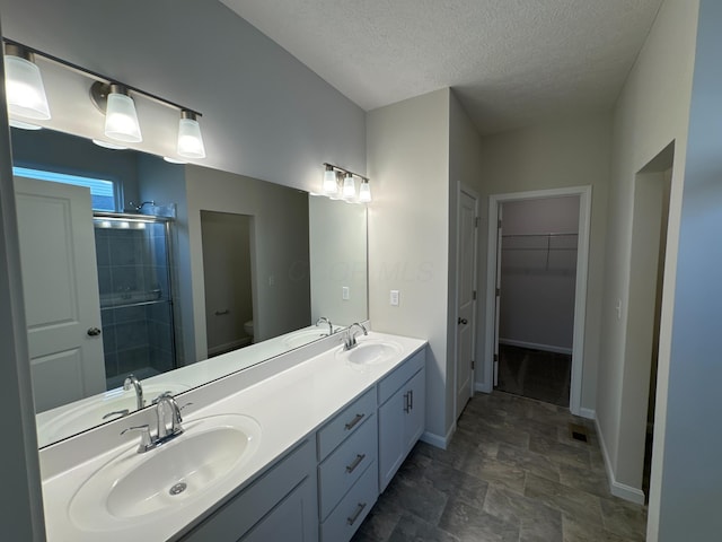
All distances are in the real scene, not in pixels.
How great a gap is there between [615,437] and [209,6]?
3250 mm

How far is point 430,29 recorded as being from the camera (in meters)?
1.54

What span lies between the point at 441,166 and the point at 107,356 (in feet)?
6.99

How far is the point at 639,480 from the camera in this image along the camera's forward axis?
69.4 inches

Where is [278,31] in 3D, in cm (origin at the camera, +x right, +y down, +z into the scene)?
(-44, -128, 157)

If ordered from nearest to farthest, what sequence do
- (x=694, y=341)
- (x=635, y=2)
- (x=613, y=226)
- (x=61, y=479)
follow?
1. (x=61, y=479)
2. (x=694, y=341)
3. (x=635, y=2)
4. (x=613, y=226)

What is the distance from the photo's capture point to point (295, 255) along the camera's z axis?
1908 mm

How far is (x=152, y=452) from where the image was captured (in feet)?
3.43

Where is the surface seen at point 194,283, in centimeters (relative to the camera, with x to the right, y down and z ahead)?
(-78, 6, 138)

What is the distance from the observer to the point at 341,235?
2289 millimetres

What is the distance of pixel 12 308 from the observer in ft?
1.60

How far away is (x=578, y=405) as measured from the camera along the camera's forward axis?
8.77 feet

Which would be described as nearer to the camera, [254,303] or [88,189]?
[88,189]

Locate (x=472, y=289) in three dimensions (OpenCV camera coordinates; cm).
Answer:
(108, 18, 285)

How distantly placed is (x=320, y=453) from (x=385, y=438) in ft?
2.14

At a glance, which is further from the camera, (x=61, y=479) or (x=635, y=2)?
(x=635, y=2)

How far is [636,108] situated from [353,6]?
67.4 inches

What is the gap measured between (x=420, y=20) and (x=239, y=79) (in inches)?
37.8

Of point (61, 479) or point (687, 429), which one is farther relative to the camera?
point (687, 429)

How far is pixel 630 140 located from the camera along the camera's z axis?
6.04ft

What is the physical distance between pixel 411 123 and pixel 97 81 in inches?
72.2

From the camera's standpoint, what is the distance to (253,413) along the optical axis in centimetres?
129

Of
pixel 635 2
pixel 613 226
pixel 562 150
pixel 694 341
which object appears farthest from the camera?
pixel 562 150
